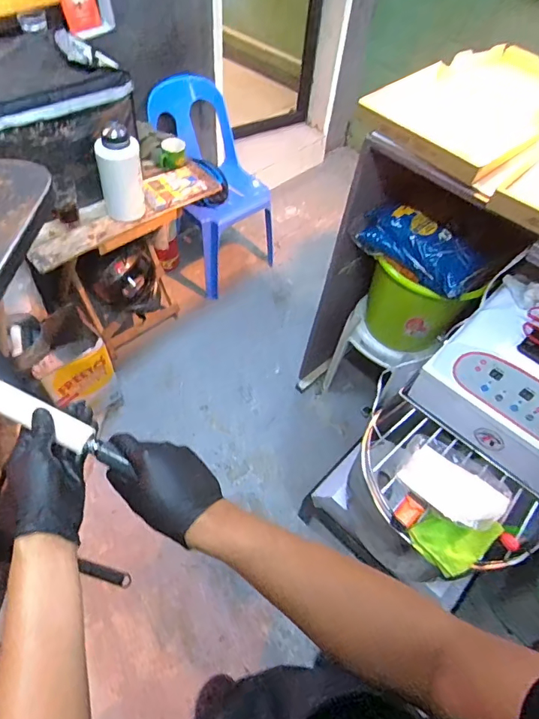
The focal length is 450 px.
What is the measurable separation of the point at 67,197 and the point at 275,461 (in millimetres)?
1152

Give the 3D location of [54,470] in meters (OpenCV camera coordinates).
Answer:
(-0.223, 0.114, 0.452)

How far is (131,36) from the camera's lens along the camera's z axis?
5.117 ft

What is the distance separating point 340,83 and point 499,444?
228.5 cm

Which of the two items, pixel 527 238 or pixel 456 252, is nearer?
pixel 527 238

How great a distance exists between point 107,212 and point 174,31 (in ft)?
2.84

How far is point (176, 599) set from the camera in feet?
4.82

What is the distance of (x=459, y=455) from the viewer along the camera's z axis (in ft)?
3.22

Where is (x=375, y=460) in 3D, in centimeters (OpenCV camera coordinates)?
(26.6, 25.5, 115.7)

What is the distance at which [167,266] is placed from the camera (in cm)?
214.7

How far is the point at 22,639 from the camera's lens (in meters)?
0.38

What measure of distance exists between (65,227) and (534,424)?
1.34 metres

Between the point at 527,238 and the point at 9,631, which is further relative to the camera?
the point at 527,238

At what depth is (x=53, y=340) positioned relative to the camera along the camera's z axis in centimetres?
164.8

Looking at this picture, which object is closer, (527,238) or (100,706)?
(527,238)

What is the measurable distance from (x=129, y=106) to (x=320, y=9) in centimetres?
159.2

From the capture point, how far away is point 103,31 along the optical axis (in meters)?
1.49

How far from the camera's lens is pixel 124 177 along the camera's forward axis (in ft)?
4.27

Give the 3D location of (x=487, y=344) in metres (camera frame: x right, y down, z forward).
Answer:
(0.442, -0.031, 0.938)

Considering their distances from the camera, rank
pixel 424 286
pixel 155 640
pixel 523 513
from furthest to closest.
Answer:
pixel 155 640, pixel 424 286, pixel 523 513

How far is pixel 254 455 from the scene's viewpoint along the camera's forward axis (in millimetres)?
1723

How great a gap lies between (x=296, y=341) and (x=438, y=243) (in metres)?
0.93

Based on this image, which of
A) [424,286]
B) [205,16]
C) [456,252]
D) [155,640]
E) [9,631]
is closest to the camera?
[9,631]
